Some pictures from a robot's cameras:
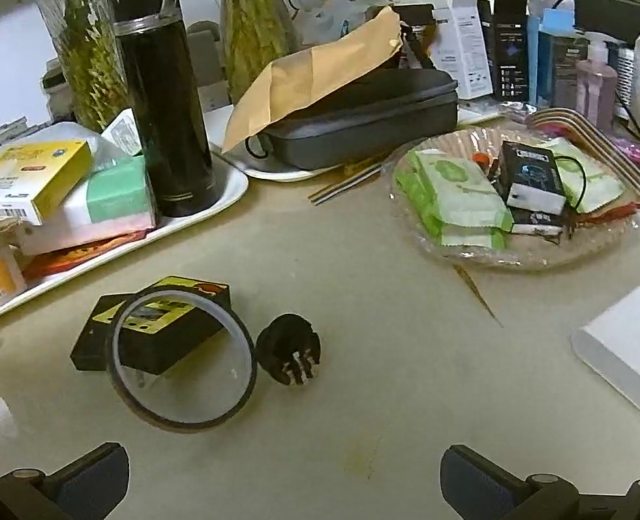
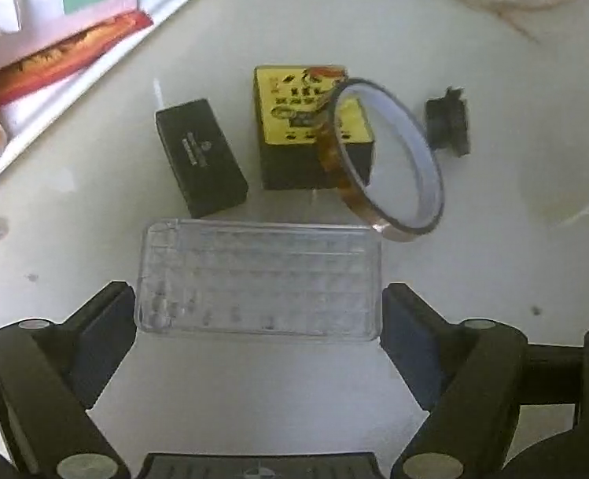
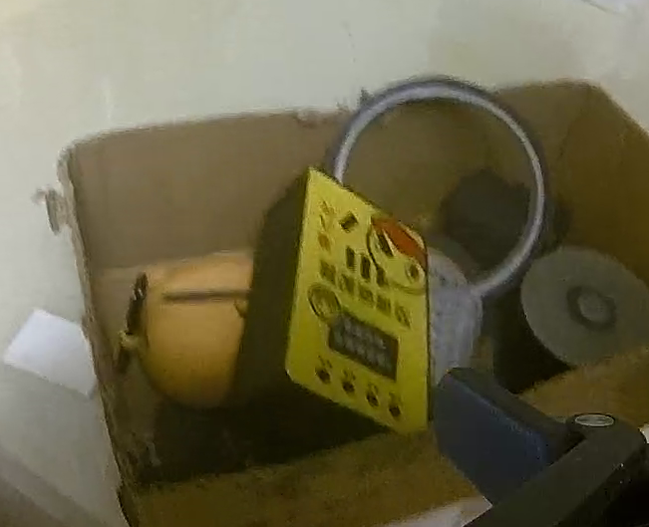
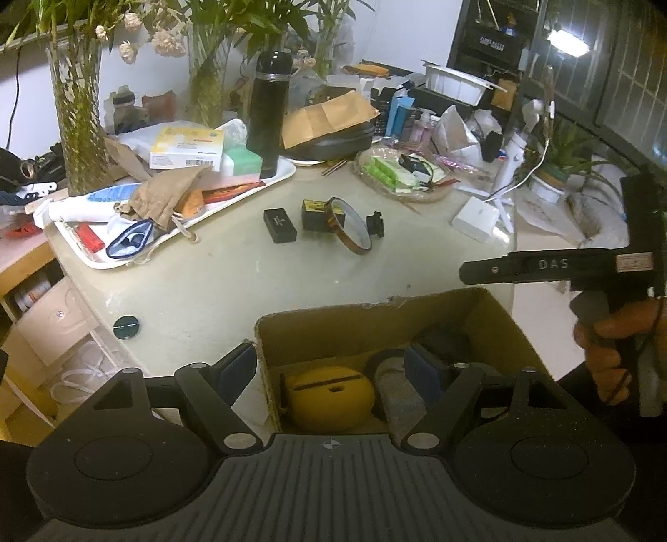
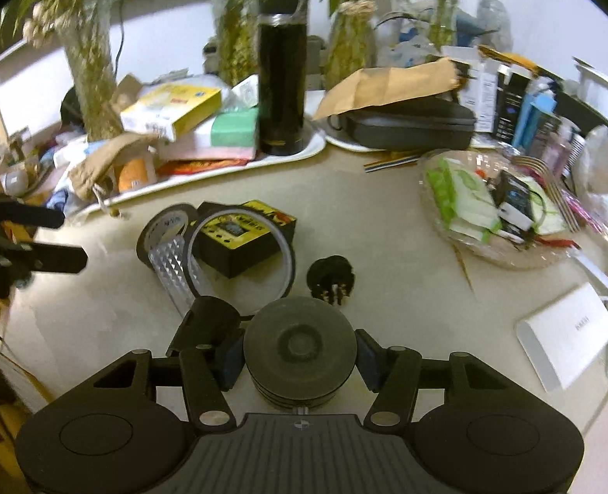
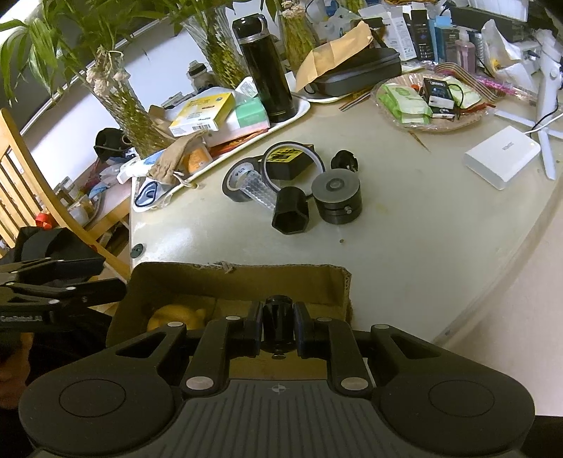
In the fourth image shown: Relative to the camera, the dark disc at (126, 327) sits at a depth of 26.6 cm.
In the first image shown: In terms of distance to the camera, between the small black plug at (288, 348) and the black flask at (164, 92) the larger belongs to the black flask.
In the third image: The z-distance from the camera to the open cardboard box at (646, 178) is 29.2 cm.
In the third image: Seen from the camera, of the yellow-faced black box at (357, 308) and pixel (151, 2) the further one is pixel (151, 2).
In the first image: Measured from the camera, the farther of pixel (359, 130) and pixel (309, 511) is pixel (359, 130).
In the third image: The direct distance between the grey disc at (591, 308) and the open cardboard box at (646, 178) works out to 6.7 cm.
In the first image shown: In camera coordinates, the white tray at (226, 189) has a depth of 49.0 cm.
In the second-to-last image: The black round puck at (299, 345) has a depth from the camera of 11.5 cm.
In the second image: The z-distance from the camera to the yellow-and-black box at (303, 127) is 27.9 cm.
